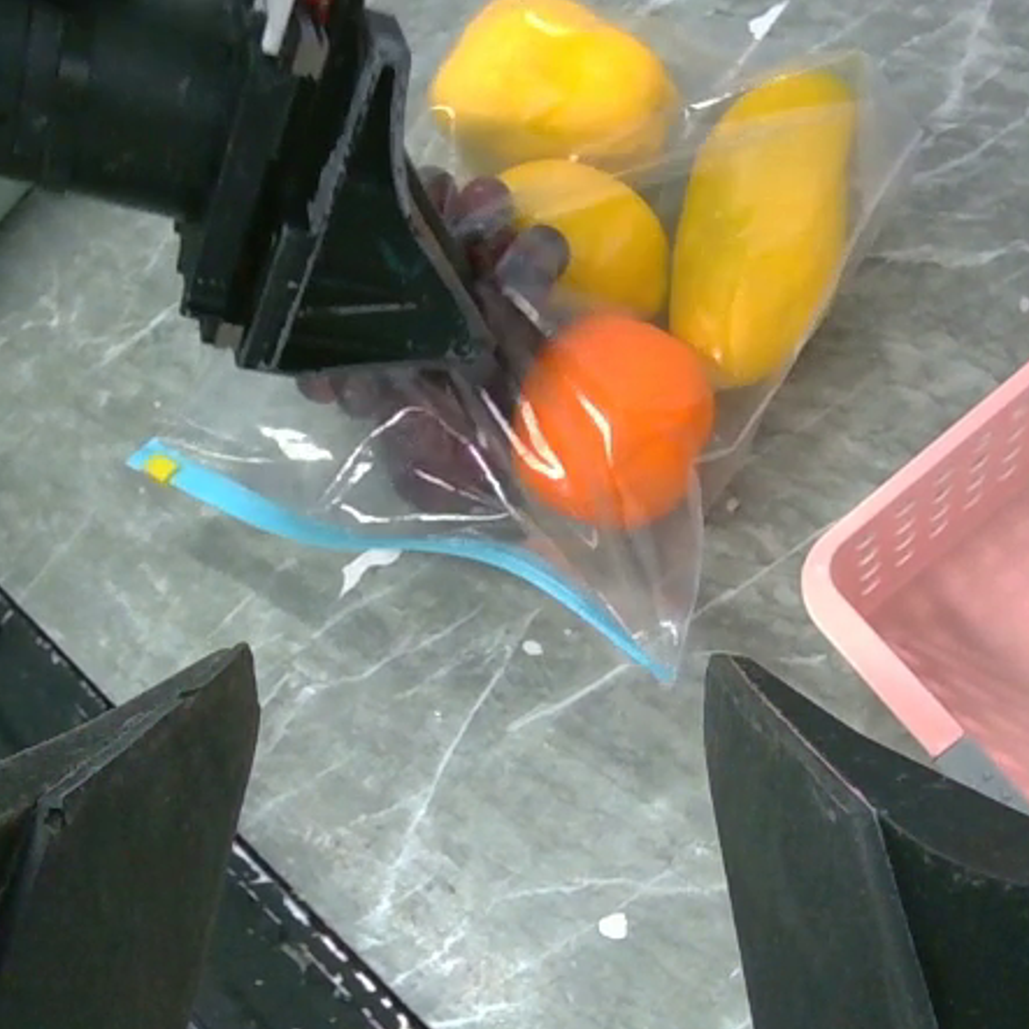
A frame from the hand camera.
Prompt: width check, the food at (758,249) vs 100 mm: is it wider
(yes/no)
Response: no

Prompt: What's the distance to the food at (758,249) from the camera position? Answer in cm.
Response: around 35.9 cm

